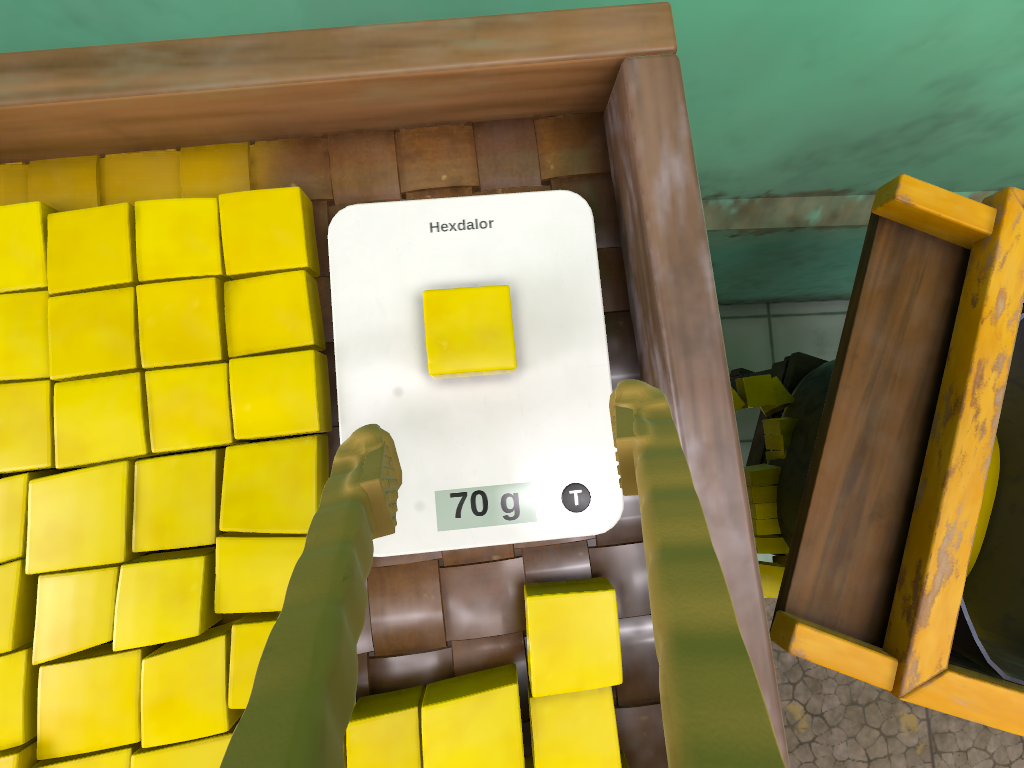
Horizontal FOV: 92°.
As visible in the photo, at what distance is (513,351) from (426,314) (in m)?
0.05

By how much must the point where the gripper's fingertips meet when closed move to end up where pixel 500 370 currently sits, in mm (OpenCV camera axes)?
(-4, -26, 113)

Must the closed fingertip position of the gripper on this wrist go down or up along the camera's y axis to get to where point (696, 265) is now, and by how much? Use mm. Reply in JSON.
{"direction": "up", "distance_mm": 86}

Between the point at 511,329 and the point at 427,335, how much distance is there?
48 mm

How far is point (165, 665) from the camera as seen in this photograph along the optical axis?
275 millimetres

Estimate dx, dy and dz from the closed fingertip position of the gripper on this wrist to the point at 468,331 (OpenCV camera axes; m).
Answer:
(-0.022, -0.048, 0.109)

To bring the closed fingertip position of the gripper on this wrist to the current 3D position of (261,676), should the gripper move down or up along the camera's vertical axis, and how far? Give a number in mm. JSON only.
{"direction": "down", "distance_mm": 27}

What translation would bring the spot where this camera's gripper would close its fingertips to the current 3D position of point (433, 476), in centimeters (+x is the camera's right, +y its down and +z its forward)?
(-4.5, 3.8, 12.6)

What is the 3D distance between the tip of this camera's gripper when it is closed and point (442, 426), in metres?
0.14

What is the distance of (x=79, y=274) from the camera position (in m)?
0.29

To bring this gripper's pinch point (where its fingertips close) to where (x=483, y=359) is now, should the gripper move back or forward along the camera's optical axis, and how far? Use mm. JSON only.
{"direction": "forward", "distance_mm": 109}

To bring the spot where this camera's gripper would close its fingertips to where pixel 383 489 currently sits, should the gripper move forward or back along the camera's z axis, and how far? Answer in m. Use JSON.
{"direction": "back", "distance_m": 0.034}

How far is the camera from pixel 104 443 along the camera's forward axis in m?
0.29

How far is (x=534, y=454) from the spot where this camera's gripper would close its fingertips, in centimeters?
13.3

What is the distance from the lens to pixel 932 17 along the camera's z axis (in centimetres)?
38.9

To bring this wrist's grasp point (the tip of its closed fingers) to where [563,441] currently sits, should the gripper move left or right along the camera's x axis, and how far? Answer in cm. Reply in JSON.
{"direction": "right", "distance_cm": 3.5}

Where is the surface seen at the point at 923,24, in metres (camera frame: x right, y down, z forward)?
(0.331, -0.289, 0.396)

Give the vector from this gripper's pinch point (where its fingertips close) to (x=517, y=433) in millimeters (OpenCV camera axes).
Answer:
(6, 12, 130)

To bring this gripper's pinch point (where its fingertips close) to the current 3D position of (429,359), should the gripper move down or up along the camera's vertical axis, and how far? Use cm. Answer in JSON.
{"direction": "up", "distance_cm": 3.2}

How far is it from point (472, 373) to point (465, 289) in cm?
4.9
